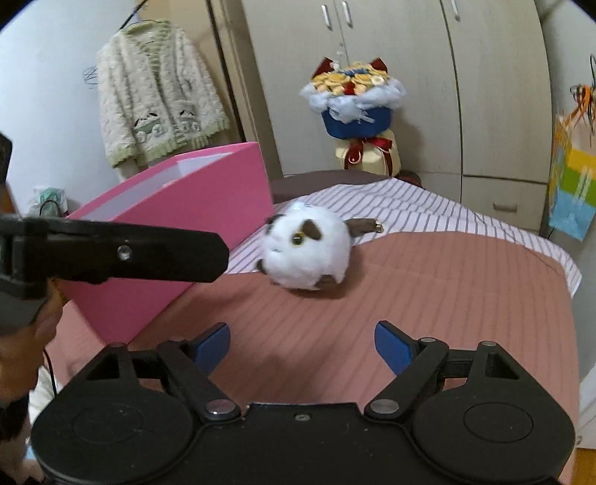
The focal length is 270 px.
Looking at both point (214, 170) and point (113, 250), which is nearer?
point (113, 250)

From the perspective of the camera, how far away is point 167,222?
0.25 m

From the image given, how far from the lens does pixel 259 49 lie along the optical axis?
80.2 cm

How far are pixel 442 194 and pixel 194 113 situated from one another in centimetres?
105.3

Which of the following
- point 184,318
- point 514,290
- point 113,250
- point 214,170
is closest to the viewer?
point 113,250

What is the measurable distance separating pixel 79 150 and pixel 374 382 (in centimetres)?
171.8

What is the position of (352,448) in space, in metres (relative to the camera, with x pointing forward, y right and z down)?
(0.045, 0.010, 0.036)

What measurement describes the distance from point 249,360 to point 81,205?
1589 mm

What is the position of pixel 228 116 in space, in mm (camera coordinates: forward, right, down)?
(1118, -334, -676)

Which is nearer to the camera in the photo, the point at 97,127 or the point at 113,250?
the point at 113,250

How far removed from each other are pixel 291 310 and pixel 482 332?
0.15 meters

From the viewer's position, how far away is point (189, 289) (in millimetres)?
280

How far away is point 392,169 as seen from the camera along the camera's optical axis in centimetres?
73.5

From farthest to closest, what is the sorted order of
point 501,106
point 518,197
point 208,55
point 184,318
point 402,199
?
1. point 208,55
2. point 518,197
3. point 501,106
4. point 402,199
5. point 184,318

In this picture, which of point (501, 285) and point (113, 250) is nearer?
point (113, 250)

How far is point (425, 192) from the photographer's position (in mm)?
444

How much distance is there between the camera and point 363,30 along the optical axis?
0.64 m

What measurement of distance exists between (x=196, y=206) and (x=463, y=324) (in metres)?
0.27

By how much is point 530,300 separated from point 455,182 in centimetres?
79.5

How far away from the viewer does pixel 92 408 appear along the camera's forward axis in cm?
4.5

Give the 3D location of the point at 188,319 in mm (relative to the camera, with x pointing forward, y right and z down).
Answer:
(241, -106, 52)

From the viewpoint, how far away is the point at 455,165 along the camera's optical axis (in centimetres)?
79.2

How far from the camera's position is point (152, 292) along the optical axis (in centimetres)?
24.4
